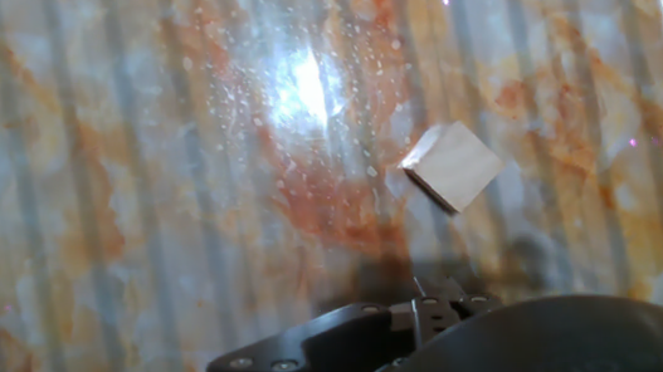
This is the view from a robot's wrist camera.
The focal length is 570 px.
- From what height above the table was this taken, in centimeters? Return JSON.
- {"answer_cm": 45.4}
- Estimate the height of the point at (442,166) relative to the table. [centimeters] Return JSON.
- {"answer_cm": 4.9}
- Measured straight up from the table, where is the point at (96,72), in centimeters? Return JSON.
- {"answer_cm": 0.0}
